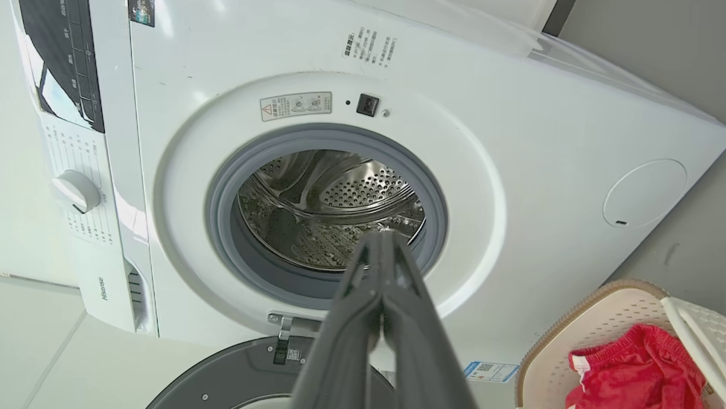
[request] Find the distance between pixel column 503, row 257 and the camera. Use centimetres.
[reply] ~54.7 centimetres
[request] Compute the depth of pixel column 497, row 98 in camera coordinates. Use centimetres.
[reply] ~40.5 centimetres
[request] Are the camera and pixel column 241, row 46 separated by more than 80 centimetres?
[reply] no
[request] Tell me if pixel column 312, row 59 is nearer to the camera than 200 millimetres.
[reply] no
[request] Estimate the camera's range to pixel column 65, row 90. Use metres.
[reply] ~0.408 metres
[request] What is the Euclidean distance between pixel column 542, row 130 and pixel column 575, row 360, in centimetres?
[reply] ~33.4 centimetres
